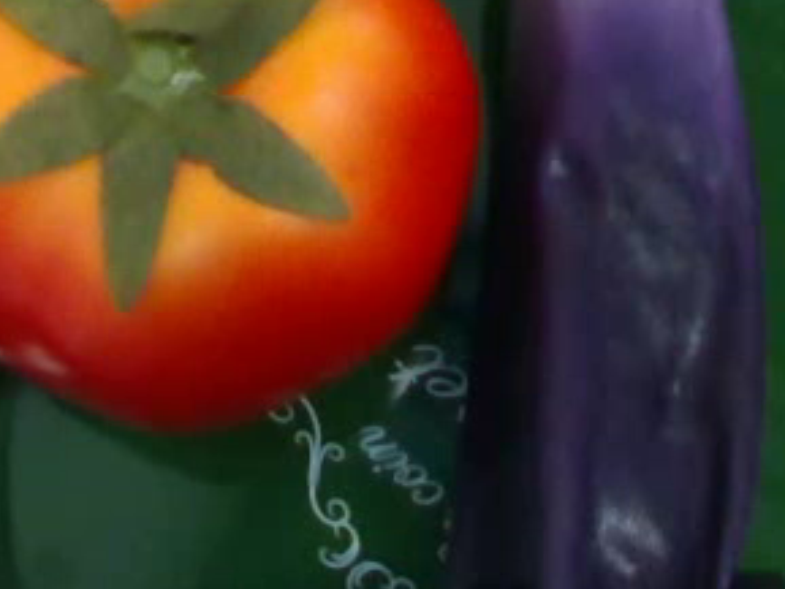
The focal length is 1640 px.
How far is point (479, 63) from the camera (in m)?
0.22
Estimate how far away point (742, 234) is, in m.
0.19
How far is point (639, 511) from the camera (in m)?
0.18
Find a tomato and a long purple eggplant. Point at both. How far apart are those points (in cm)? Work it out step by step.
Tomato: pixel (215, 226), depth ≈ 17.7 cm
Long purple eggplant: pixel (615, 419), depth ≈ 18.3 cm
Gap in the image plane ≈ 4.8 cm
Depth gap = 18.3 − 17.7 = 0.6 cm
Distance = √(gap in the image plane² + depth gap²) = √(4.8² + 0.6²) = 4.8 cm
